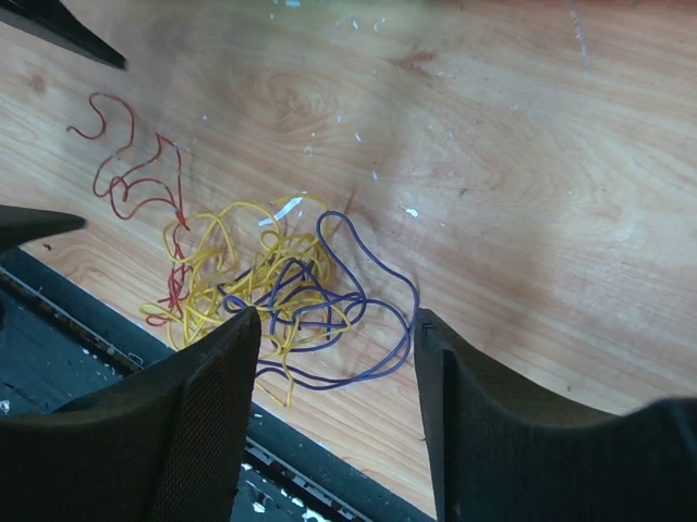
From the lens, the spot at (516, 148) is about 20.5 cm away.
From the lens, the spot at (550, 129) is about 19.9 cm away.
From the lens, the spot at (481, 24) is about 20.6 cm away.
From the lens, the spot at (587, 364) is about 20.2 cm away.
